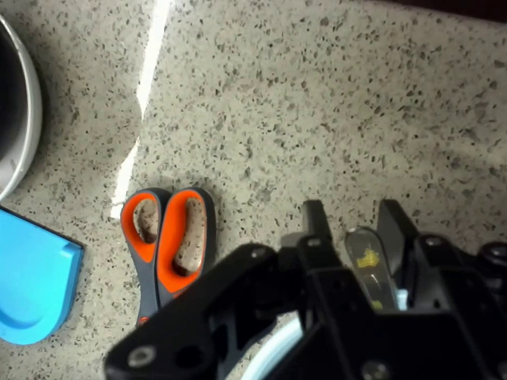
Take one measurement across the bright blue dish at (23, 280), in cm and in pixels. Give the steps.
Actual span ≈ 10.4 cm
Opposite edges: (6, 341), (31, 221)
Apparent span = √((31 - 6)² + (341 - 221)²) = 123 px
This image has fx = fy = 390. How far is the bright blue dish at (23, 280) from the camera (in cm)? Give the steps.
Distance from the camera = focal length · actual span / apparent span = 390 · 10.4 / 123 = 33.0 cm
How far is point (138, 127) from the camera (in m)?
0.29
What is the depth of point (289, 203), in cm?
25.4
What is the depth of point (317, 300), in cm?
9.3
